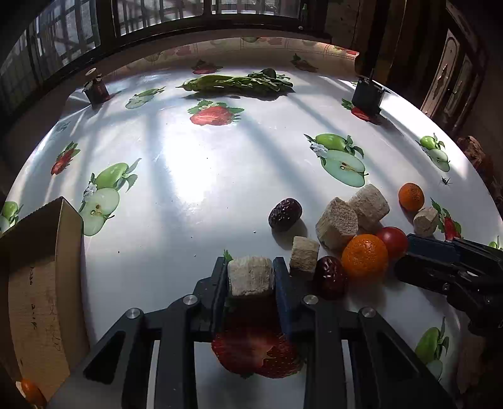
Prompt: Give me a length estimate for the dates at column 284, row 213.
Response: Approximately 28 millimetres

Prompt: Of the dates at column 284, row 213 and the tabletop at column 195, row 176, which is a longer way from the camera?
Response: The tabletop

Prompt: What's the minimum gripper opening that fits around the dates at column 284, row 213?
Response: Approximately 19 millimetres

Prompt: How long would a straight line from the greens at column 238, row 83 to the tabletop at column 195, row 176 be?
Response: Approximately 205 millimetres

